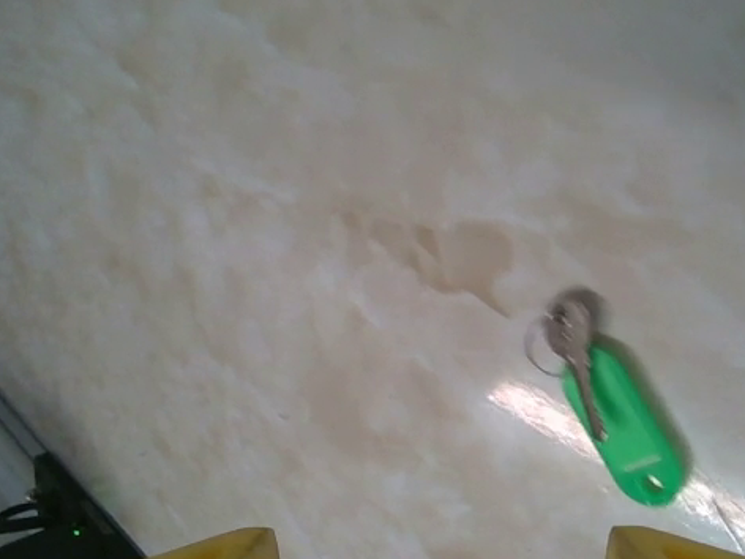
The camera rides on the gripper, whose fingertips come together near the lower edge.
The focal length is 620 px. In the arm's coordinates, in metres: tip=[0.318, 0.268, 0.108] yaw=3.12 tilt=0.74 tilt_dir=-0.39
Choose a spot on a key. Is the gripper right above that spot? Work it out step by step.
Key: pixel (570, 324)
Going straight down, the gripper lands at: (675, 395)
Error right in the picture ≈ -0.031 m
Error up in the picture ≈ 0.016 m
Picture right, in the arm's axes = (cos(yaw), sin(yaw)) = (cos(3.12), sin(3.12)) = (-1.000, 0.022)
Picture up, in the arm's axes = (-sin(yaw), cos(yaw)) = (-0.022, -1.000)
Move = error right * picture right + error up * picture up = -0.031 * (-1.000, 0.022) + 0.016 * (-0.022, -1.000) = (0.031, -0.017) m
Target = tip + move = (0.318, 0.268) + (0.031, -0.017) = (0.349, 0.251) m
Length of the move = sqrt(0.031^2 + (-0.017)^2) = 0.035 m
Lined up (within 0.02 m)? 0.035 >= 0.02, so no
